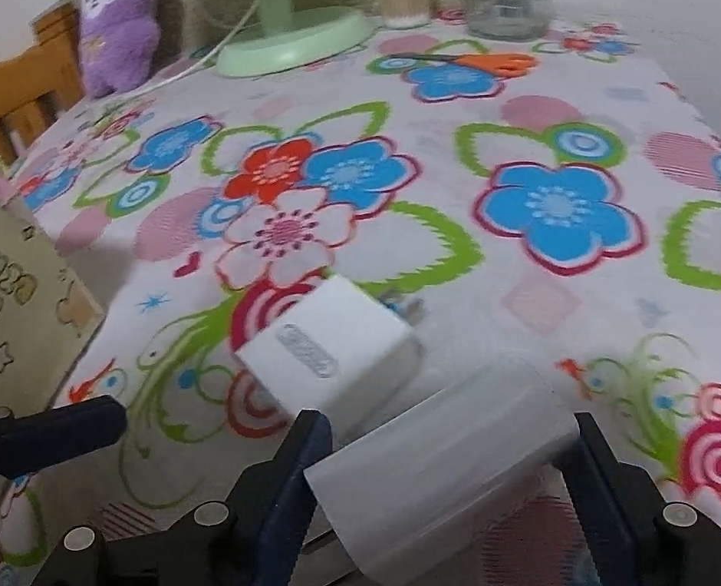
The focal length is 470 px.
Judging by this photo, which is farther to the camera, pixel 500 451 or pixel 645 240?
pixel 645 240

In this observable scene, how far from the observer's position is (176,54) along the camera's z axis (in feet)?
1.87

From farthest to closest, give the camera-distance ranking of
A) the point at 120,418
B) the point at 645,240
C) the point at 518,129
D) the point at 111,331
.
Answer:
1. the point at 518,129
2. the point at 111,331
3. the point at 645,240
4. the point at 120,418

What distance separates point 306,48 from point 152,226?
248mm

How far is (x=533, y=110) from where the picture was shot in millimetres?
273

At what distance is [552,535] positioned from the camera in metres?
0.11

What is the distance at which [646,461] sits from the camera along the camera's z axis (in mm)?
119

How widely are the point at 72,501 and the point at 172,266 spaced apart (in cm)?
12.6

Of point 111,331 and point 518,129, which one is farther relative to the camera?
point 518,129

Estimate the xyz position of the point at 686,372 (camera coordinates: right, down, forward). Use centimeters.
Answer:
(11.2, 2.8, 13.4)

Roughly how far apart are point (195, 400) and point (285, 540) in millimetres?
101

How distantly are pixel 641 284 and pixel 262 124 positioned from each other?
0.28 meters

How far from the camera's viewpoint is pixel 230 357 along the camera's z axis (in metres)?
0.18

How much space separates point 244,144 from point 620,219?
24.2cm

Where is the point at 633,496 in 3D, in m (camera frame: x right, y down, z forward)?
(0.050, 0.039, 0.073)

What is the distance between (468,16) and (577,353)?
1.229 feet

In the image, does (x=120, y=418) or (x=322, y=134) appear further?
(x=322, y=134)

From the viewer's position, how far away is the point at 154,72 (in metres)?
0.53

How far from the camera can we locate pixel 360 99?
32.4cm

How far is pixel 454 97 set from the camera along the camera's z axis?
11.82 inches

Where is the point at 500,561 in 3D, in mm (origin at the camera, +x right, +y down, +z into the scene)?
(36, 75, 111)

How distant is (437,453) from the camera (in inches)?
3.57

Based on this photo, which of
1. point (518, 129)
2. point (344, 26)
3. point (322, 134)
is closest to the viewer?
point (518, 129)
